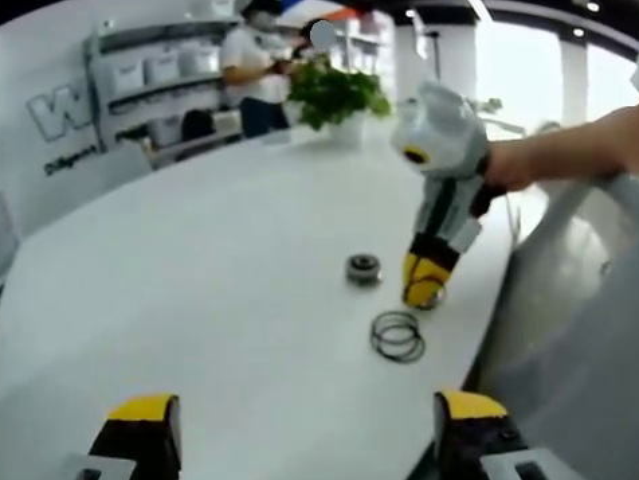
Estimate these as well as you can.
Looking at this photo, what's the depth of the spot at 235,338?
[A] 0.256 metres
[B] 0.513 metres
A
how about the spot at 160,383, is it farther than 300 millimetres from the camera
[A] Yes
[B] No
B
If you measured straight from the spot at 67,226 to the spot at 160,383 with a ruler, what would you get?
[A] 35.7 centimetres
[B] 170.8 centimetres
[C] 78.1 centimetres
C
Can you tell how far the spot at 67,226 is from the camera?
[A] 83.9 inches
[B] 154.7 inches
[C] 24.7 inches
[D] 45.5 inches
C
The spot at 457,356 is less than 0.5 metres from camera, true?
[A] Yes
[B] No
A
